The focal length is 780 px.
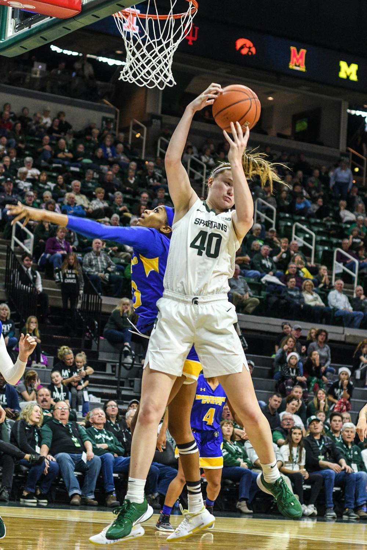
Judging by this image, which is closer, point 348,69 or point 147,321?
point 147,321

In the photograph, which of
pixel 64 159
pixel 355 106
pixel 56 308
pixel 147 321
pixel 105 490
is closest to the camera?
pixel 147 321

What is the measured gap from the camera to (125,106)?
26000 mm

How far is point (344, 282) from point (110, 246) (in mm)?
6916

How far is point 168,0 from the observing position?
16.5 m

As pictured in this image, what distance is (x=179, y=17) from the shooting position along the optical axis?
9031 millimetres

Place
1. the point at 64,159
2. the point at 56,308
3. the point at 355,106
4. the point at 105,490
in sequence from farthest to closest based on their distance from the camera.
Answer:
the point at 355,106 → the point at 64,159 → the point at 56,308 → the point at 105,490

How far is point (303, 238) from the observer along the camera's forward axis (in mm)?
20547

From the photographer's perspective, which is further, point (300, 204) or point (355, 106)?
point (355, 106)

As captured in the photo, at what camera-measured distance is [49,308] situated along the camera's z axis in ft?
46.7

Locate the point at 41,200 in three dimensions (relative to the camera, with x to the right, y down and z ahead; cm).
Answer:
(-296, -156, 1633)

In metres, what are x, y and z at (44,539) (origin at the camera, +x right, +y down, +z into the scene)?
(-0.89, 1.70, 5.04)

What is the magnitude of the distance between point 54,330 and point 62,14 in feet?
27.2

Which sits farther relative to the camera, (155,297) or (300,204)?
(300,204)

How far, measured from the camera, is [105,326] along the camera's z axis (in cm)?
1392

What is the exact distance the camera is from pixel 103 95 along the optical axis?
978 inches

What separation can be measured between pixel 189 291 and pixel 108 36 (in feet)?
53.9

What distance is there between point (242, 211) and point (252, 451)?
6857mm

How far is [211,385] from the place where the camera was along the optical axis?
23.4 ft

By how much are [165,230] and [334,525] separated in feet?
17.3

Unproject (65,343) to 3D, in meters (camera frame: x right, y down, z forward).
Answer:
(-2.07, 1.20, 13.83)

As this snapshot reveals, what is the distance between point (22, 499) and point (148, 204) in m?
10.1

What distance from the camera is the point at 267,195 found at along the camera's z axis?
2106 centimetres
